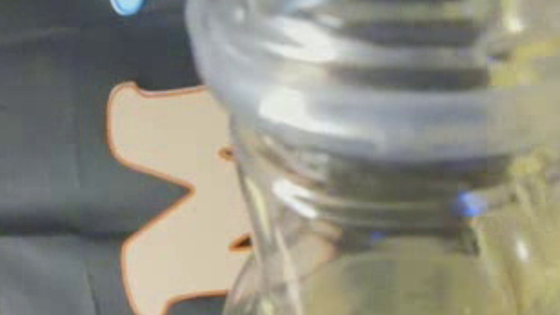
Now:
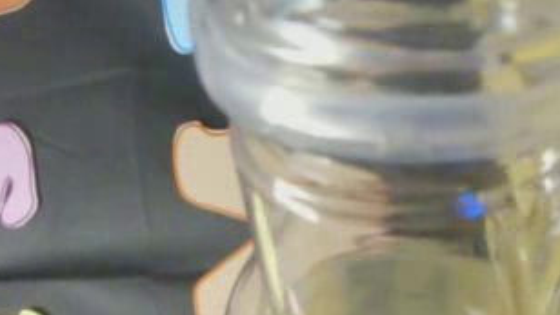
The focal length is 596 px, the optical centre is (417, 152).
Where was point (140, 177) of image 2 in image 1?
[75, 135]
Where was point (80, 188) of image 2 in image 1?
[18, 145]
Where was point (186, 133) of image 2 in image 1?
[121, 94]
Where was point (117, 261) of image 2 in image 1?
[50, 218]
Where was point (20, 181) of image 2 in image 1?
out of view
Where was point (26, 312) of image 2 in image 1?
out of view
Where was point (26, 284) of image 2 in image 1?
out of view
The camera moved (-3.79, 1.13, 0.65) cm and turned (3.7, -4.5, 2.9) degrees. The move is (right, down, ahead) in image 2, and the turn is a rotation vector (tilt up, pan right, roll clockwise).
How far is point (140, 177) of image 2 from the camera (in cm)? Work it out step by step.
In image 1: (75, 135)
Lens distortion: too large to triangulate
Depth ≈ 81.9 cm
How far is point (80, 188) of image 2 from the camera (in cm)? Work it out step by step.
In image 1: (18, 145)
Lens distortion: too large to triangulate
Depth ≈ 83.7 cm
